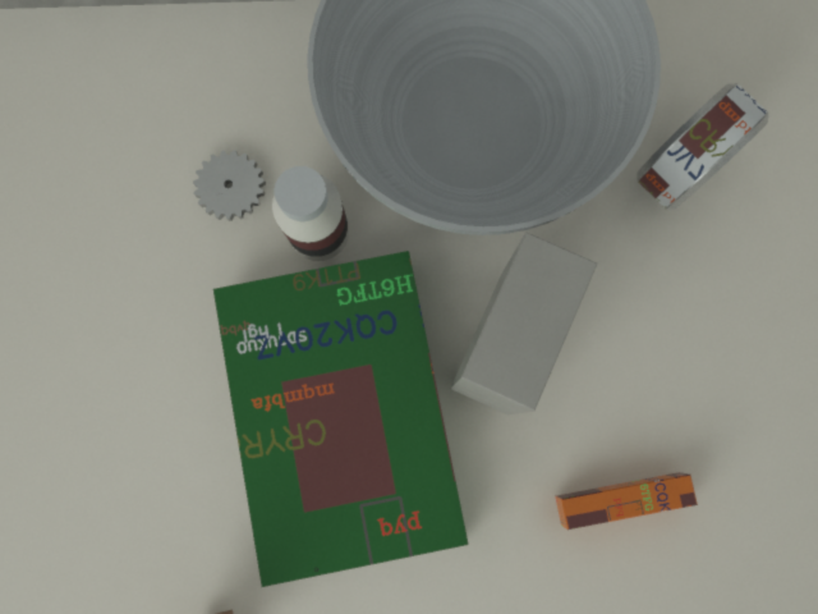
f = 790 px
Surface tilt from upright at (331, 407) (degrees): 90 deg
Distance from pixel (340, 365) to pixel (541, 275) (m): 0.152 metres
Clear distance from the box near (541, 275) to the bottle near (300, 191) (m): 0.107 metres
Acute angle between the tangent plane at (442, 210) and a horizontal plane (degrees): 56 deg
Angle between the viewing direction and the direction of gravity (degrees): 9 deg
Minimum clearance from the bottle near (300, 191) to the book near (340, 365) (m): 0.011 metres
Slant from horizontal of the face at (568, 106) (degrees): 51 deg
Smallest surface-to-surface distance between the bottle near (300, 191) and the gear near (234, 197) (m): 0.025 metres
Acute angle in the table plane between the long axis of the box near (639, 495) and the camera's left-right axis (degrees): 10 deg
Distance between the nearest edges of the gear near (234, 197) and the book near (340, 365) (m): 0.052 metres
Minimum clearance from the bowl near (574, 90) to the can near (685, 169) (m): 0.022 metres
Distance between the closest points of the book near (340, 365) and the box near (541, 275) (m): 0.010 metres
